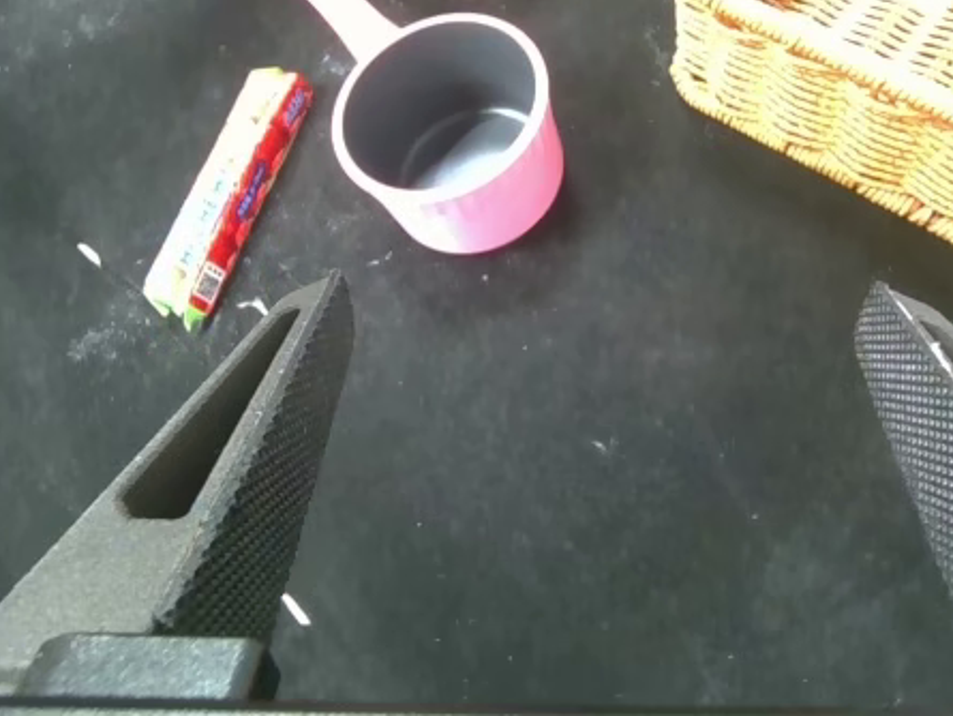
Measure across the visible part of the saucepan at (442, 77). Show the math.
Actual span ≈ 8.5 cm
Endpoints: (332, 114), (535, 46)
Span in pixels = √((535 - 332)² + (114 - 46)²) = 214 px
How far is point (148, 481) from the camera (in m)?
0.085
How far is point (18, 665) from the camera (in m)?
0.067
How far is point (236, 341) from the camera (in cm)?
31.9
